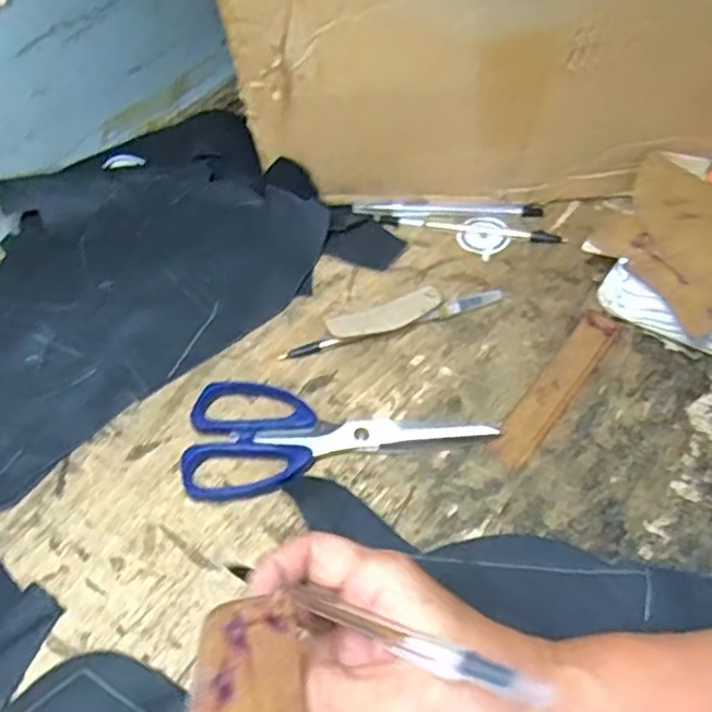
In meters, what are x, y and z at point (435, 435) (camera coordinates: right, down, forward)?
(0.048, 0.048, 0.431)

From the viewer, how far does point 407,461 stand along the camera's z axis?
423 millimetres

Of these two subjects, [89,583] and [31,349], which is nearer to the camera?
[89,583]

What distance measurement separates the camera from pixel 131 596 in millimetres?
387

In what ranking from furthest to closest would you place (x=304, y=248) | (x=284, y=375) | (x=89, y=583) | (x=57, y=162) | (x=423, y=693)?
(x=57, y=162) > (x=304, y=248) > (x=284, y=375) > (x=89, y=583) > (x=423, y=693)

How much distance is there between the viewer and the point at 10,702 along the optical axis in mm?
357

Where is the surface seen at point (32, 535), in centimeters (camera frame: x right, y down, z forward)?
(-19.2, 10.6, 41.6)

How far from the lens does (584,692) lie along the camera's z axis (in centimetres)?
25.8

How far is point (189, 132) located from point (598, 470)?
47.3cm

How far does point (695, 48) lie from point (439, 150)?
17.8 cm

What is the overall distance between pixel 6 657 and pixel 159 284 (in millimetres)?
264

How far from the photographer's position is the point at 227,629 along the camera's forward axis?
0.786 feet

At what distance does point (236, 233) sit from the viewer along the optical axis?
1.789ft

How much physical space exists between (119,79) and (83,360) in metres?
0.29

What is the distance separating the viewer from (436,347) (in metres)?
0.47

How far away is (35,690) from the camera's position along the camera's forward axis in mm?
360

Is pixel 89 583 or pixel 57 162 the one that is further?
pixel 57 162

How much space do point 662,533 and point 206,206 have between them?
403 millimetres

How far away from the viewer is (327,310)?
0.50m

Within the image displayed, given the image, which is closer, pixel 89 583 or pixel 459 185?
pixel 89 583

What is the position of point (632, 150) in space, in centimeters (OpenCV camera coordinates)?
(20.1, -15.0, 51.2)

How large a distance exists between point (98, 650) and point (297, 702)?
0.546 ft

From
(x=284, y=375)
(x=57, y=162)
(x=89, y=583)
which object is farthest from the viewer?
(x=57, y=162)
